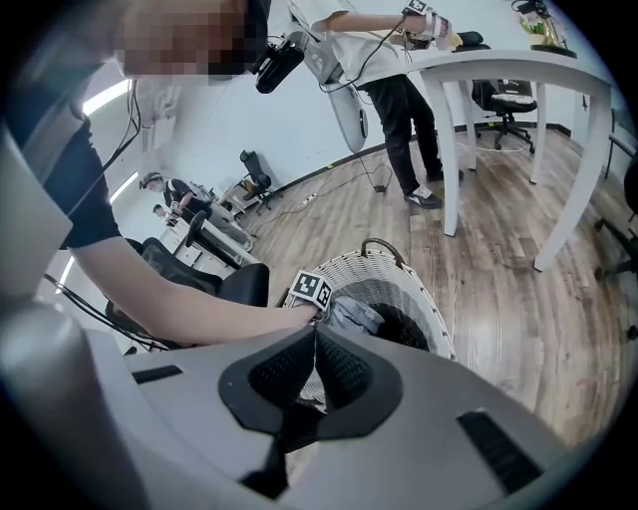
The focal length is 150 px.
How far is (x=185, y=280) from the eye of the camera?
0.68 meters

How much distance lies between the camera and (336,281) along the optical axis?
51.7 cm

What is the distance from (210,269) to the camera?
7.684 ft

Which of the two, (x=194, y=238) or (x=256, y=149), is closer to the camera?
(x=194, y=238)

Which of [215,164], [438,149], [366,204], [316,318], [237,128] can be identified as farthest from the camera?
[215,164]

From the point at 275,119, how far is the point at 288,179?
1.12 metres

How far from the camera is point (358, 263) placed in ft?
1.48

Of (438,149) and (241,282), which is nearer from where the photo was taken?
(241,282)

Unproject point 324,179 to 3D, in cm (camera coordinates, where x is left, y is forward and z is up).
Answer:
(-6.7, 211.4, 108.3)

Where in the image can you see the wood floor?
[518, 300]

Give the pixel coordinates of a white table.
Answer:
(498,71)

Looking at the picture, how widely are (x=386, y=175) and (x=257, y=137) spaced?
2.26 m

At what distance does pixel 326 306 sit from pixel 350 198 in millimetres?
1249

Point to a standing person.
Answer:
(389, 61)

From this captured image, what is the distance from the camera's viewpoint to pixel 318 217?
1.50 m

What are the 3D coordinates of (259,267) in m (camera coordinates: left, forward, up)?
(0.227, 0.547, -0.056)

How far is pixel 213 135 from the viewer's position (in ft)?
7.19

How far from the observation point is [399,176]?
2.661 ft

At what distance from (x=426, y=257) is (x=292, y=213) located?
1.65 m

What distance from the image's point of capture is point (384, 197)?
3.715 feet
